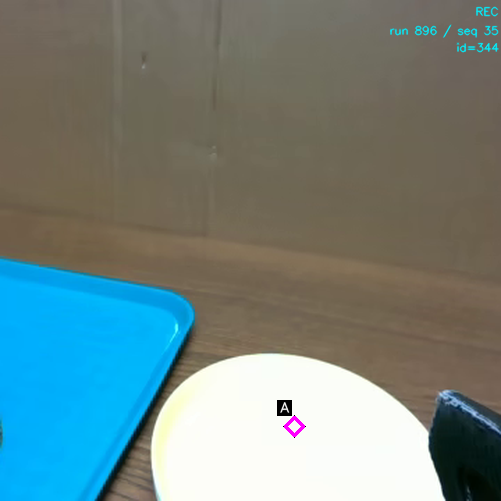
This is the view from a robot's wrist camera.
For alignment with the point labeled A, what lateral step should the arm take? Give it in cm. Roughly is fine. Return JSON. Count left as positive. {"left_cm": -6}
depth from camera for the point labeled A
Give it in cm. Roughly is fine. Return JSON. {"estimate_cm": 33}
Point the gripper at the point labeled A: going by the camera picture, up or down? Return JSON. {"estimate": "down"}
